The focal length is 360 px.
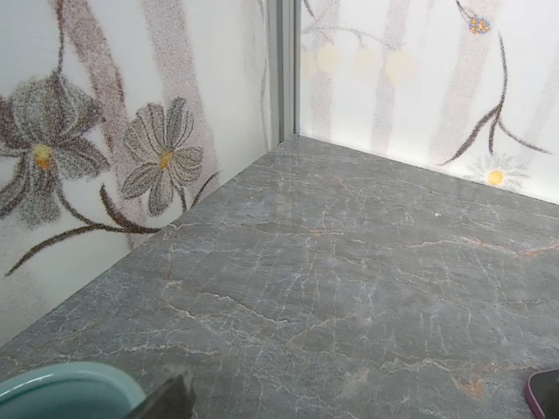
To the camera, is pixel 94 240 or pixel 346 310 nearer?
pixel 346 310

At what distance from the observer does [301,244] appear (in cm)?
33.6

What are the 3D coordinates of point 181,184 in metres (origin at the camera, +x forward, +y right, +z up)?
(0.431, -0.101, 0.028)

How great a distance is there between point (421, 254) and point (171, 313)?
209 millimetres

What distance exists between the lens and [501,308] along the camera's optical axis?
0.849 ft

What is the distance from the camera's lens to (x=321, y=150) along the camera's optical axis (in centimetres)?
48.7

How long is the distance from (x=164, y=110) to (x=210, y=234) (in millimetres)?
129

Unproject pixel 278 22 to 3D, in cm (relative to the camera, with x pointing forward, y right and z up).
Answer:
(46.6, 0.2, 22.8)

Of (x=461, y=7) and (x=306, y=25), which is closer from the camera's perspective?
(x=461, y=7)

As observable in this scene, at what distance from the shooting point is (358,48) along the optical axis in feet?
1.501

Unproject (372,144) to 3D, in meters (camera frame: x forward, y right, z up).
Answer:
(0.509, 0.140, 0.090)

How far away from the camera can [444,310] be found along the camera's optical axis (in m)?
0.263

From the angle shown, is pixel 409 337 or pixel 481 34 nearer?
pixel 409 337

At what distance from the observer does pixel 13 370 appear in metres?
0.260

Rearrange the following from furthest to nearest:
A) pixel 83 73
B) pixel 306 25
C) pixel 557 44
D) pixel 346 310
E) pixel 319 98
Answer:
1. pixel 319 98
2. pixel 306 25
3. pixel 557 44
4. pixel 83 73
5. pixel 346 310

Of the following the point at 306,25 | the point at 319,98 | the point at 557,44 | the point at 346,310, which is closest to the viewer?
the point at 346,310

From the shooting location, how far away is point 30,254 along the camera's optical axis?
323 millimetres

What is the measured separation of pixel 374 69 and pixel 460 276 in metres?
0.290

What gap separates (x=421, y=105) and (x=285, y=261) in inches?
11.16

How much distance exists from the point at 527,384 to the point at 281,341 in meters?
0.166

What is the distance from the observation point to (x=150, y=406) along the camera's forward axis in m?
0.094

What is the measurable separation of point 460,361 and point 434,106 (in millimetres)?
320

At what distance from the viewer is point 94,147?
339mm
